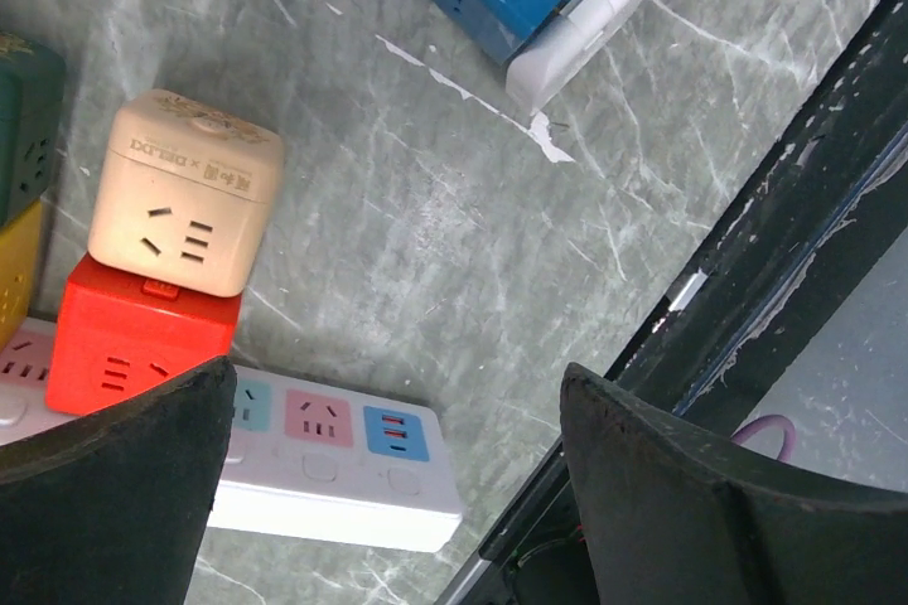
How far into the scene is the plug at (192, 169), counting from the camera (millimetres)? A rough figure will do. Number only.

185

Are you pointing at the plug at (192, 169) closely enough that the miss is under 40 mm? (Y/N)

N

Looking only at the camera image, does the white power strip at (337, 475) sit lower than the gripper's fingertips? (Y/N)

Y

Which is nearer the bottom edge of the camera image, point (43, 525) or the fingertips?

point (43, 525)

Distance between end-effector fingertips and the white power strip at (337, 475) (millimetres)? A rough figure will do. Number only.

119

